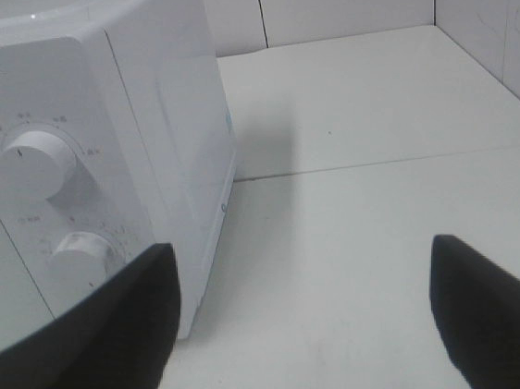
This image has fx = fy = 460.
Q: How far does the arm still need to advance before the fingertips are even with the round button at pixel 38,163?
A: 144 mm
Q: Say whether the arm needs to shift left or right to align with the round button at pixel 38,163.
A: left
